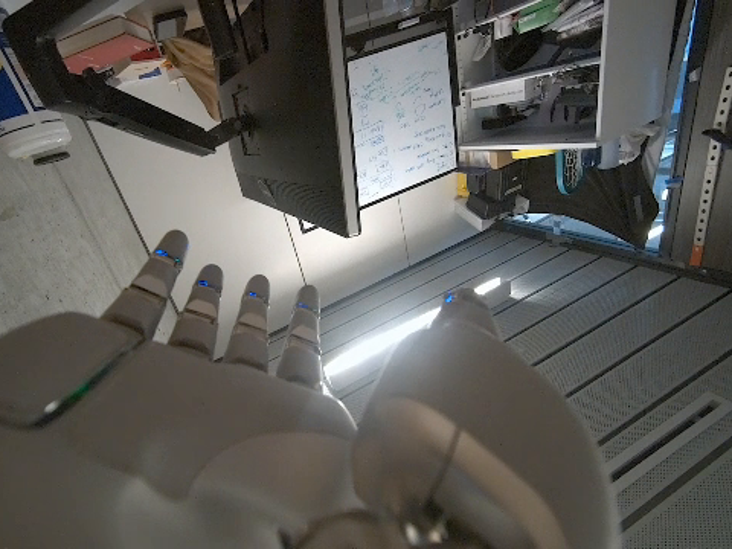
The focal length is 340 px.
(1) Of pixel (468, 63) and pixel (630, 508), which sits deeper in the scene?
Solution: Pixel (468, 63)
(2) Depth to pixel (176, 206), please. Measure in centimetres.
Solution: Approximately 186 cm
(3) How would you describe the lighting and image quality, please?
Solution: The lighting is uneven and rather dim with a bright streak, and the image is a little soft.
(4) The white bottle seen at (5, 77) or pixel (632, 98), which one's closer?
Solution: The white bottle seen at (5, 77)
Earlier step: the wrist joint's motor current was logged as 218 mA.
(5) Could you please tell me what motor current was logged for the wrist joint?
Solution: 218 mA
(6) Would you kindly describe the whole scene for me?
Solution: A light-coloured robotic hand fills the lower part of the view, with its fingers and thumb pointing up the frame. Beyond it are the dark back of a monitor on an arm, a whiteboard covered in handwriting, and white shelves holding assorted items. A grey panelled surface with thin lines and a bright streak of light fills much of the right side.
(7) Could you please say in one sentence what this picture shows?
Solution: It shows a pale robotic hand with small blue lights on its fingers, in a room with a monitor, a whiteboard and cluttered shelves.
